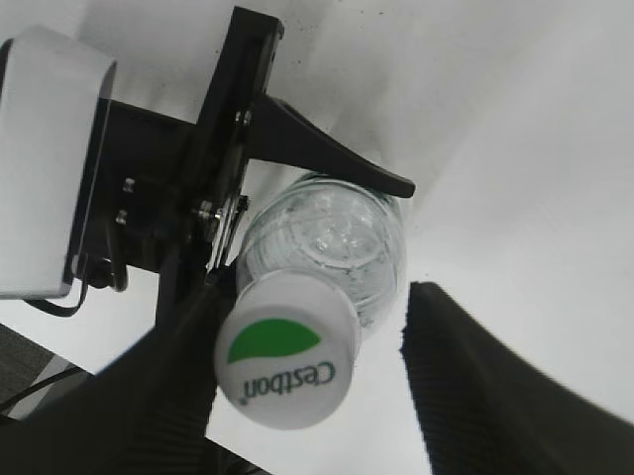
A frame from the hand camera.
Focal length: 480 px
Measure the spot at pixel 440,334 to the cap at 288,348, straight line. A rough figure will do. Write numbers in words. Thirty-three millimetres
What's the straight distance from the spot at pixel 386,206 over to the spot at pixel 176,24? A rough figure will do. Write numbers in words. One hundred eighty-two millimetres
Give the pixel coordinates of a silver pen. Silver pen not visible
